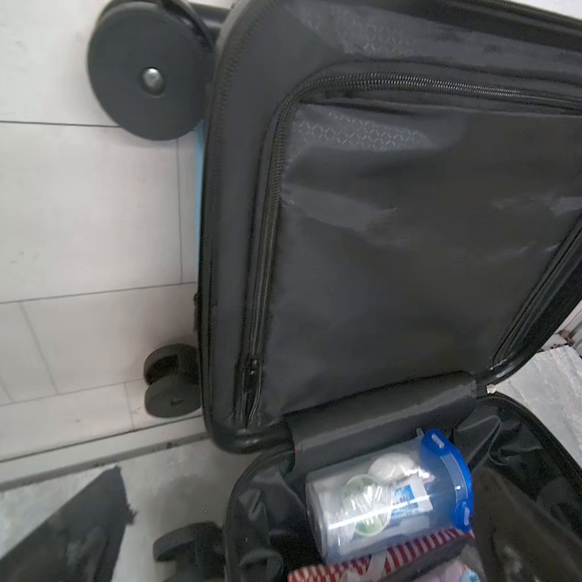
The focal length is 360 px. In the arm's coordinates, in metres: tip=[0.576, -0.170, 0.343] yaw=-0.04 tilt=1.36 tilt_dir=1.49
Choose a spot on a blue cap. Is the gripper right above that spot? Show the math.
Blue cap: at (458, 482)
Going straight down, the gripper lands: below the picture
Offset right in the picture ≈ 0.201 m
Offset up in the picture ≈ 0.110 m
Picture right, in the arm's axes = (cos(yaw), sin(yaw)) = (cos(-0.04), sin(-0.04)) = (0.999, -0.040)
Picture up, in the arm's axes = (-sin(yaw), cos(yaw)) = (0.040, 0.999)
Move = offset right * picture right + offset up * picture up = 0.201 * (0.999, -0.040) + 0.110 * (0.040, 0.999) = (0.205, 0.102) m
New position = tip + move = (0.576, -0.170) + (0.205, 0.102) = (0.781, -0.068) m
Length of the move = sqrt(0.205^2 + 0.102^2) = 0.229 m
Lined up (within 0.02 m)? 0.229 >= 0.02, so no
